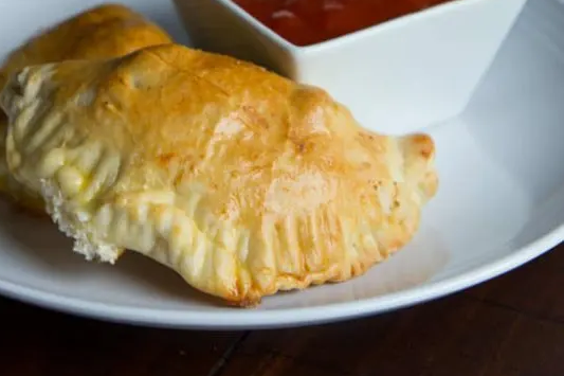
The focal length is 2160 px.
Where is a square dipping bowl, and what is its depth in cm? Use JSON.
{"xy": [373, 55], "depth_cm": 64.4}
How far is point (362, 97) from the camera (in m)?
0.652
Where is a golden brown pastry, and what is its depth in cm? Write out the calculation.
Position in the image: (212, 168)
Edges: (10, 123), (420, 214)
Apparent span = √((420 − 10)² + (214 − 123)²) = 420 px
True span ≈ 11.4 cm
Depth = focal length × true span ÷ apparent span = 2160 × 11.4 ÷ 420 = 58.6 cm
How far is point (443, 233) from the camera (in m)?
0.611
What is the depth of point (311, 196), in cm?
58.6
